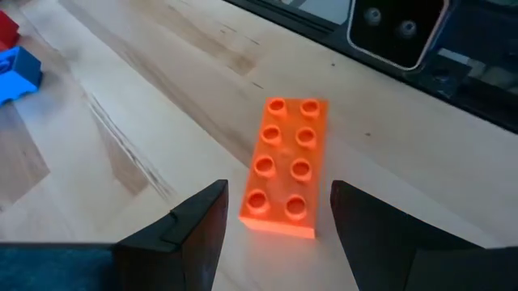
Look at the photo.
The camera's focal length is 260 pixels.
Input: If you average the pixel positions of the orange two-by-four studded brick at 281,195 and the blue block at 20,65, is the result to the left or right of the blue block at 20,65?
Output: right
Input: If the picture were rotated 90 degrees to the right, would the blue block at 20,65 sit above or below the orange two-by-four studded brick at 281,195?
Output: above
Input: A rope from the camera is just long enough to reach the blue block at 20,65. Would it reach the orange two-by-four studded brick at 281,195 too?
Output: yes
